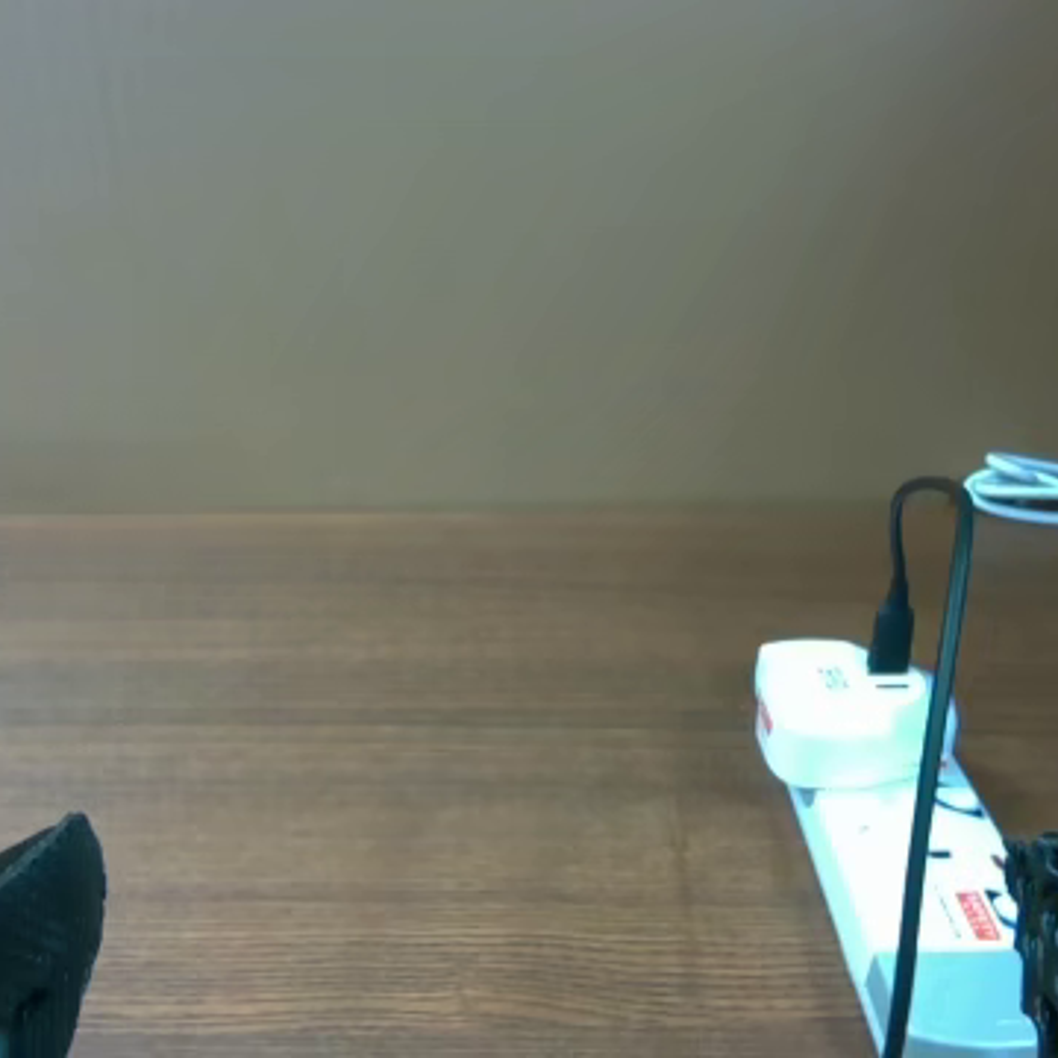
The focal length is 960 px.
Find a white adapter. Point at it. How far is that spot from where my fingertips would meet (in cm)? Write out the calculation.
Where the fingertips would meet: at (561, 876), depth ≈ 9.5 cm
White adapter: at (839, 715), depth ≈ 34.4 cm
Forward = object depth - fingertip depth = 34.4 - 9.5 = 24.9 cm
Right of the fingertips ≈ 10.0 cm
Down from the fingertips ≈ 3.4 cm
Total distance = sqrt(forward^2 + right^2 + down^2) = sqrt(24.9^2 + 10.0^2 + 3.4^2) = 27.0 cm
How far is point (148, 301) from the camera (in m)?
0.574
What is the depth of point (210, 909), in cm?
32.9
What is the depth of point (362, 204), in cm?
55.9
